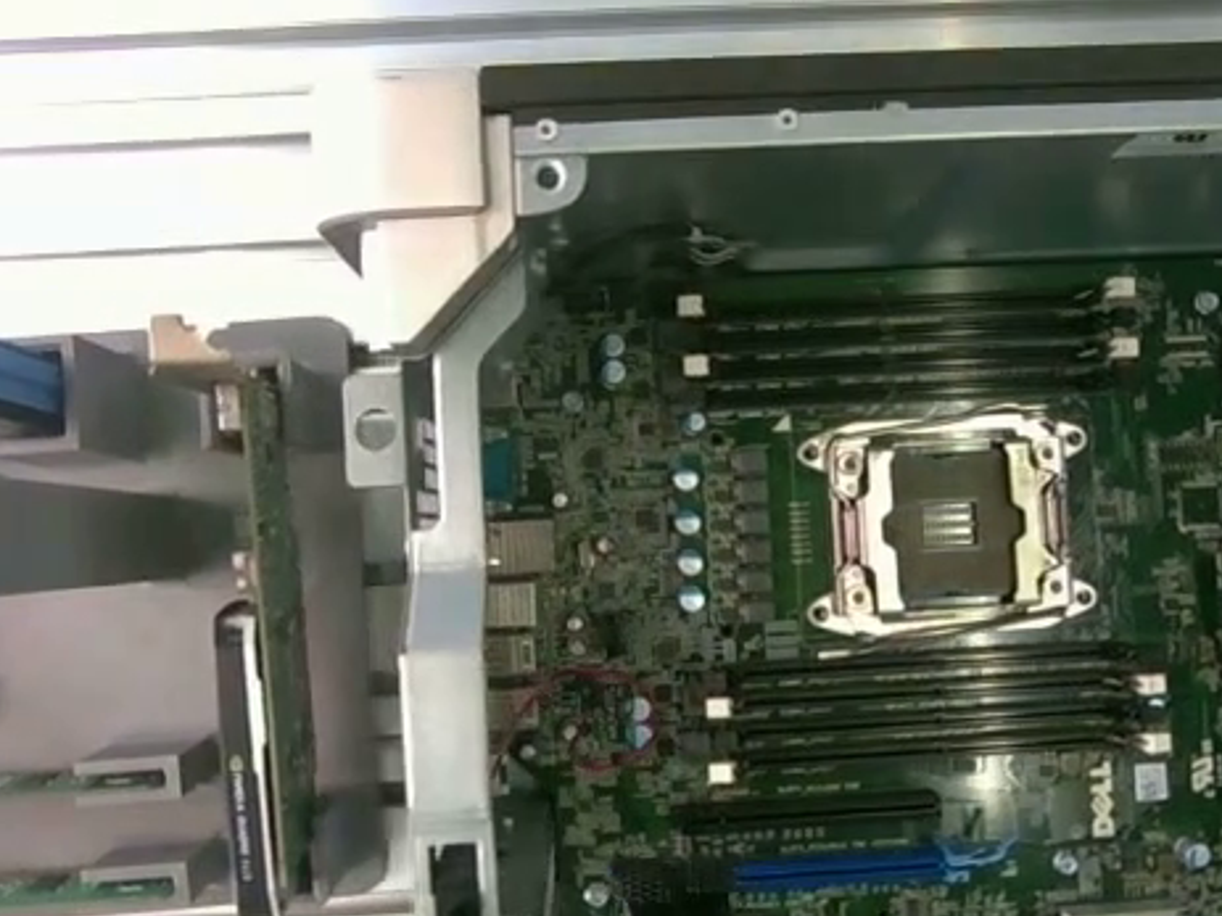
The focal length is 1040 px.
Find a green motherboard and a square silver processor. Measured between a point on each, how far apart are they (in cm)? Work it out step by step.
Green motherboard: at (983, 780), depth ~ 36.2 cm
Square silver processor: at (948, 508), depth ~ 36.1 cm
Gap across the image ~ 9.6 cm
Depth gap = 36.2 - 36.1 = 0.1 cm
Total distance = sqrt(gap across the image**2 + depth gap**2) = sqrt(9.6**2 + 0.1**2) = 9.6 cm
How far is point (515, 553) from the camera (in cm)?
33.0
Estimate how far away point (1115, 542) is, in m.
0.36
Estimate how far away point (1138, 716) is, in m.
0.36
